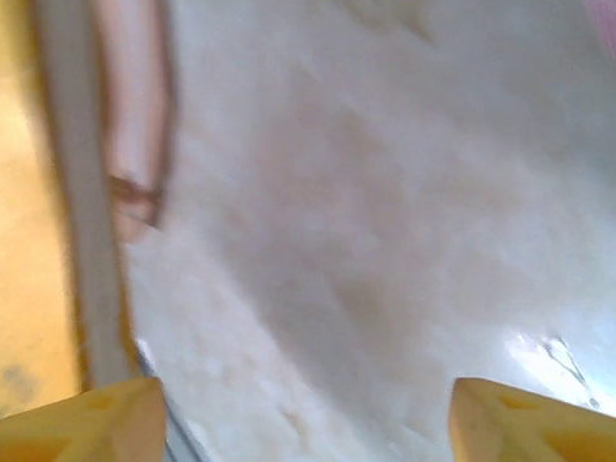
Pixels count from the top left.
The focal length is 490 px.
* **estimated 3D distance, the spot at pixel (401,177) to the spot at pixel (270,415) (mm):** 147
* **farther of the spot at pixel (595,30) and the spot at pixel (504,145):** spot at pixel (504,145)
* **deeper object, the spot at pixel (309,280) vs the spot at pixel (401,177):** spot at pixel (309,280)
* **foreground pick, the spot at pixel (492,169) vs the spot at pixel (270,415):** spot at pixel (492,169)
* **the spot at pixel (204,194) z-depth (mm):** 288
